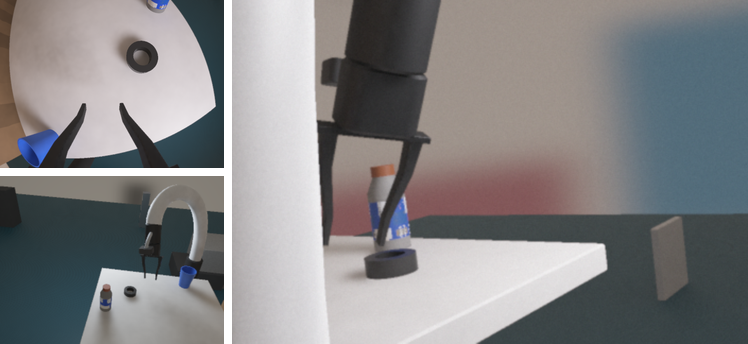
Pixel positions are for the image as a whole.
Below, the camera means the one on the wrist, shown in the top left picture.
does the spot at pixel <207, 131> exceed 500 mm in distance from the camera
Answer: Yes
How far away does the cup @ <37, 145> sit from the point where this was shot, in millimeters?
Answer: Approximately 133 mm.
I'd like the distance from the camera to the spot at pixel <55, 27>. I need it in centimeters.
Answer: Approximately 20.6 cm.
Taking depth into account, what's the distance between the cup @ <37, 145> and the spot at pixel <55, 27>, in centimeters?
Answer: 26.8 cm or so.
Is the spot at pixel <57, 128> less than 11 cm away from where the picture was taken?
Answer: No
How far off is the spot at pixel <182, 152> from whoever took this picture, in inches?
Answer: 35.3 in from the camera.
